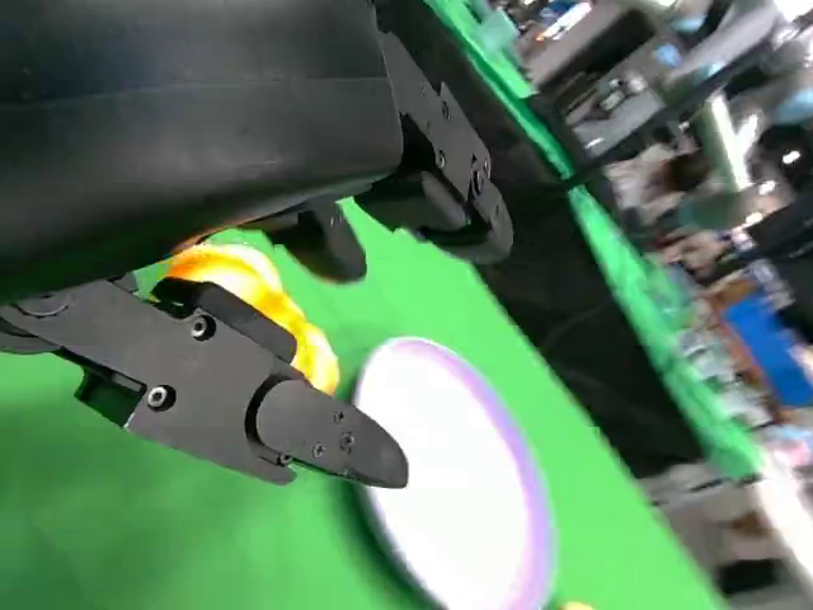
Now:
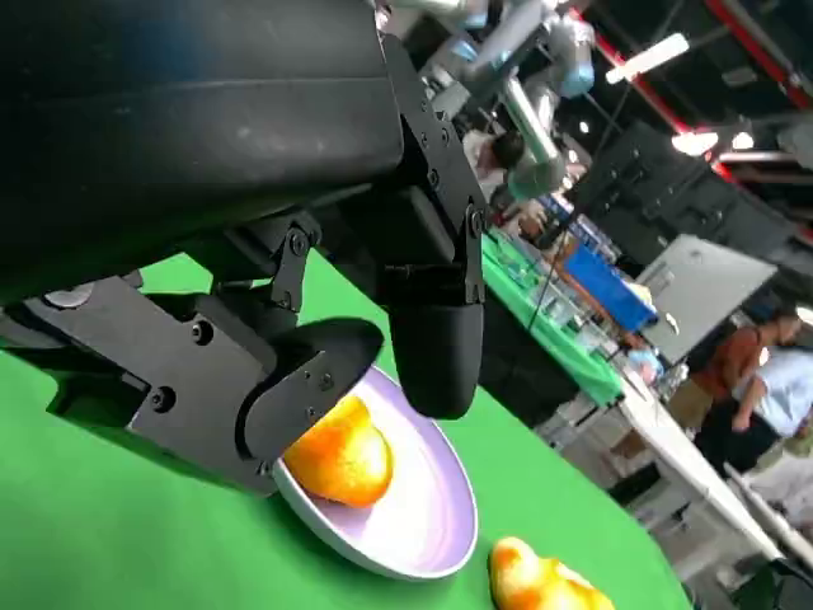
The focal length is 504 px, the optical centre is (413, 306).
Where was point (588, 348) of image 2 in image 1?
[732, 412]
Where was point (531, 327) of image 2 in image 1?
[668, 372]
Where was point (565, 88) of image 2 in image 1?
[782, 111]
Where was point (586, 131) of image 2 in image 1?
[789, 162]
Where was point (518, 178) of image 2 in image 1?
[697, 204]
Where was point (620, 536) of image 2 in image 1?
out of view
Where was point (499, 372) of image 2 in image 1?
[617, 410]
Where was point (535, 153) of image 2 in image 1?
[721, 179]
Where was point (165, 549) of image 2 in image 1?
[235, 513]
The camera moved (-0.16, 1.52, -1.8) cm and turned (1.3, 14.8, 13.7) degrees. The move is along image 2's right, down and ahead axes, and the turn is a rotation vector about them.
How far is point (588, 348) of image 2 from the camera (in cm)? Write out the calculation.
Match in image 1: (732, 412)
Lens distortion: small
Corrected for the turn = (732, 412) rotated by (-1.3, -14.8, -13.7) degrees = (589, 355)
Disparity in y = 355 - 348 = 7 px, too small to triangulate
Estimated depth ≈ 114.5 cm
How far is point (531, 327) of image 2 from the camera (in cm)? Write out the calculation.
Match in image 1: (668, 372)
Lens distortion: small
Corrected for the turn = (668, 372) rotated by (-1.3, -14.8, -13.7) degrees = (530, 335)
Disparity in y = 335 - 327 = 8 px, too small to triangulate
Estimated depth ≈ 108.8 cm
